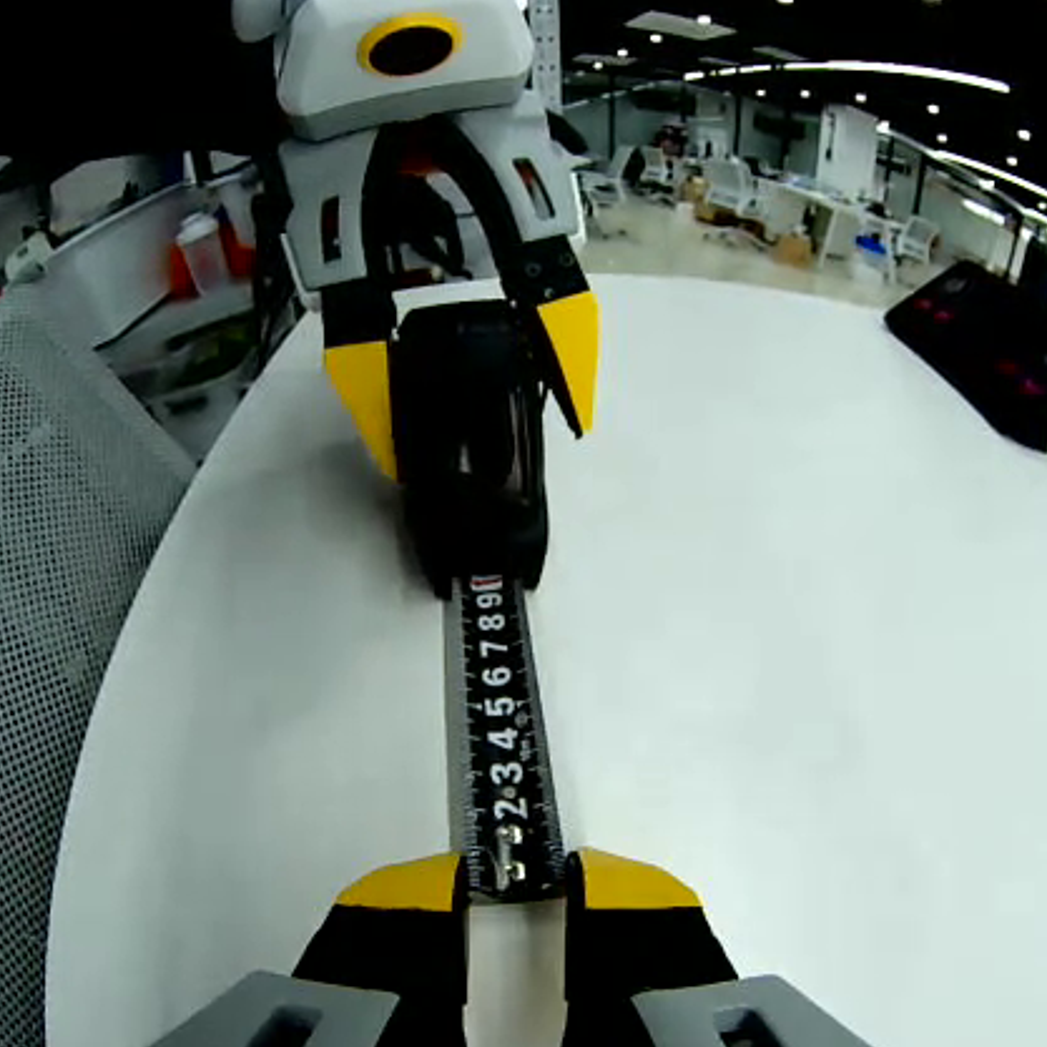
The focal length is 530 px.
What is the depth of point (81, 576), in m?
0.19
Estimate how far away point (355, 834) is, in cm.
13.3
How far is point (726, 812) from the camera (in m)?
0.13
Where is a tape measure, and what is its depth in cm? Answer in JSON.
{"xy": [503, 787], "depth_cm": 13.1}
